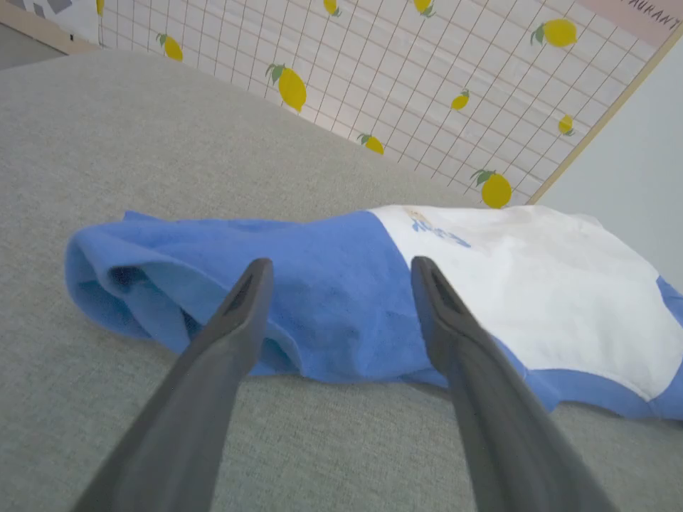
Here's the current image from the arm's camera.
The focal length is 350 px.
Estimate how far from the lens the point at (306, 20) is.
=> 30.7 in
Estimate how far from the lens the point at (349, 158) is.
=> 14.7 in
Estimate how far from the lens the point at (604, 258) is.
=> 11.6 in
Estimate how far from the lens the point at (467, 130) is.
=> 33.3 in
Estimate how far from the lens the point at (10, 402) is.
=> 5.2 in
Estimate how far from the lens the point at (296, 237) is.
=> 6.8 in
